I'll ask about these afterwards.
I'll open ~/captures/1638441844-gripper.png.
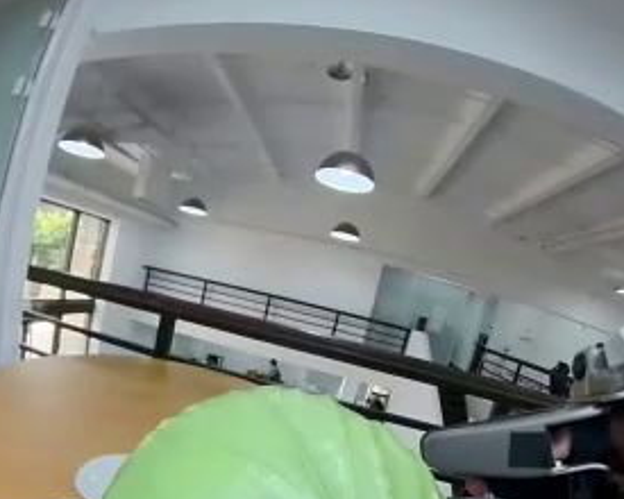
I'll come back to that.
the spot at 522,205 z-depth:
569 cm
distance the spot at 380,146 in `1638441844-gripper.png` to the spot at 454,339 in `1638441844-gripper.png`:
436 cm
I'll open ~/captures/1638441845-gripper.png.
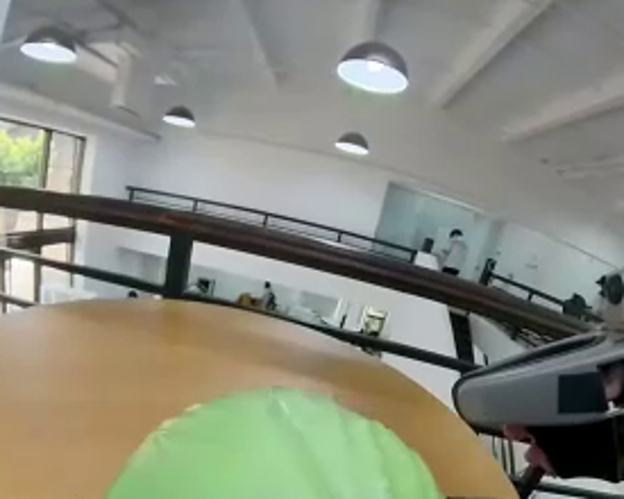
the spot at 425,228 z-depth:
720 cm
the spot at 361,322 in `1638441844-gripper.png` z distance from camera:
716 cm
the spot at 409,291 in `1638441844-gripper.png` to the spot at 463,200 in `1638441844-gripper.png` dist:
217 cm
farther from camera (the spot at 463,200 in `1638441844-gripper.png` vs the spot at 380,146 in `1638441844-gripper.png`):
the spot at 463,200 in `1638441844-gripper.png`
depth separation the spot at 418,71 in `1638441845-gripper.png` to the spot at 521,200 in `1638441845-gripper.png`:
143 cm
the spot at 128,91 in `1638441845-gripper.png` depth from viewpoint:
383 cm
